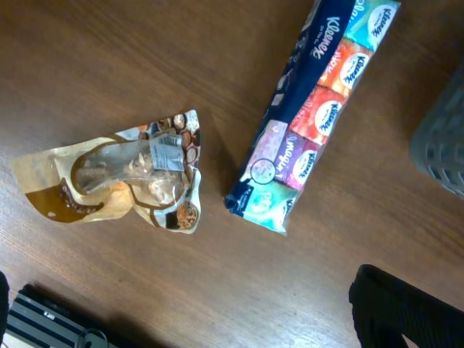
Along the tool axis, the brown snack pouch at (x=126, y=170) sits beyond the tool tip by 25 cm.
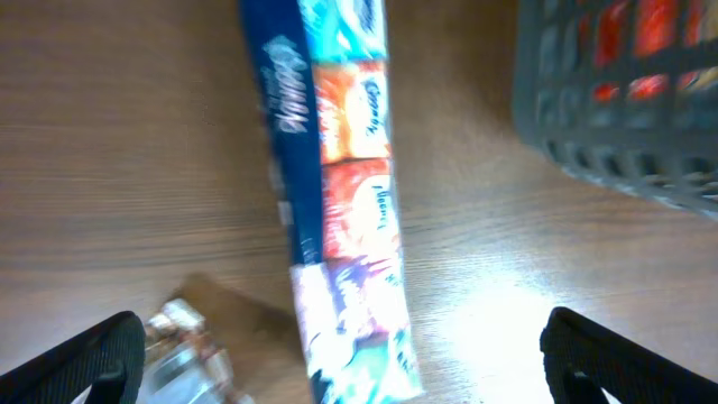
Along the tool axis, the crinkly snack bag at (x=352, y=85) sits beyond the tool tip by 14 cm.
